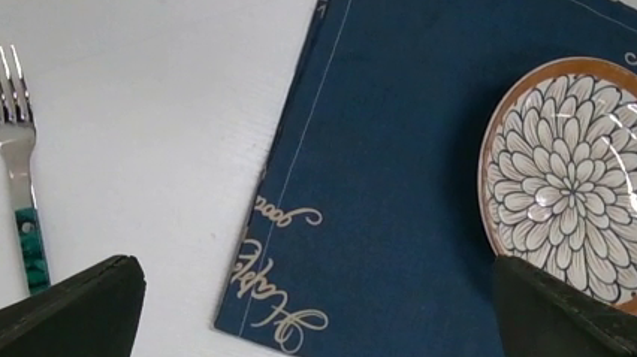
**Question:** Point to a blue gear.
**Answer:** blue gear not found

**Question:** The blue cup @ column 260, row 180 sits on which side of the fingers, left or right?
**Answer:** not found

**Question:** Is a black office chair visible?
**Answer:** nope

